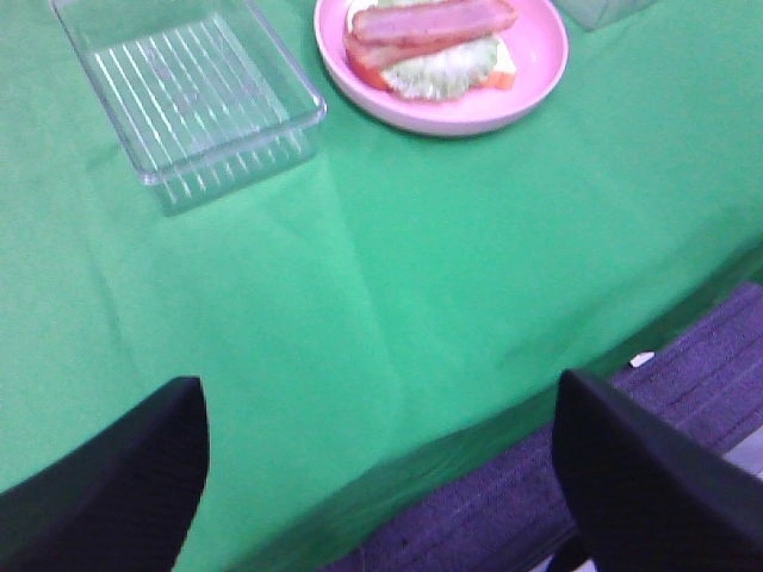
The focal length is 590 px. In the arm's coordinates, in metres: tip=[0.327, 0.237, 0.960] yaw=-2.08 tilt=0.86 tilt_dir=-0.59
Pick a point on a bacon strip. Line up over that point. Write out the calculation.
Bacon strip: at (448, 23)
Going straight down, the gripper lands at: (328, 520)
Gap right in the picture ≈ 0.081 m
Gap up in the picture ≈ 0.373 m
Picture right, in the arm's axes = (cos(yaw), sin(yaw)) = (cos(-2.08), sin(-2.08)) = (-0.487, -0.873)
Picture up, in the arm's axes = (-sin(yaw), cos(yaw)) = (0.873, -0.487)
Move = gap right × picture right + gap up × picture up = 0.081 × (-0.487, -0.873) + 0.373 × (0.873, -0.487) = (0.286, -0.252) m
Target = tip + move = (0.327, 0.237) + (0.286, -0.252) = (0.613, -0.015) m
Length of the move = √(0.286² + (-0.252)²) = 0.381 m
Lined up already (within 0.02 m)? 0.381 ≥ 0.02, so no
